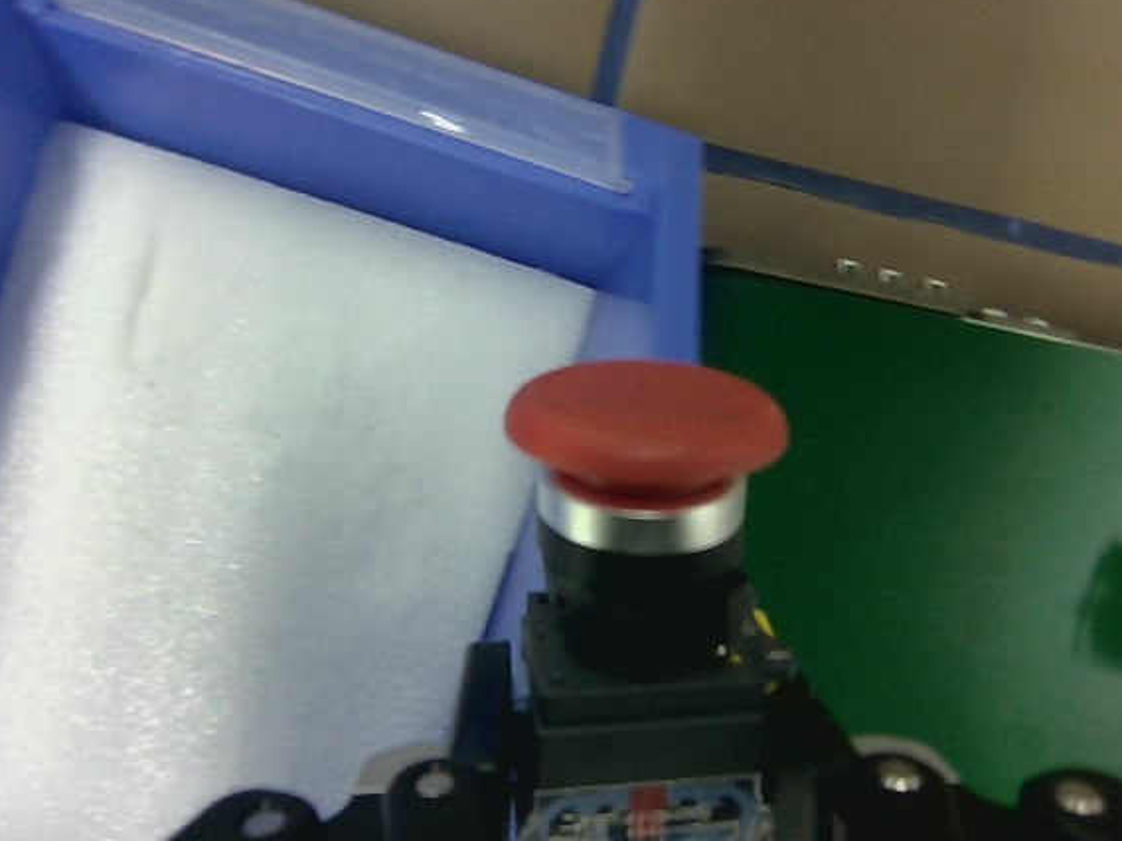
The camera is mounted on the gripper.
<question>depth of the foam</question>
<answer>273 millimetres</answer>
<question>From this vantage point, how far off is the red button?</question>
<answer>118 millimetres</answer>
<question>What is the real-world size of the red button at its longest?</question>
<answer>39 millimetres</answer>
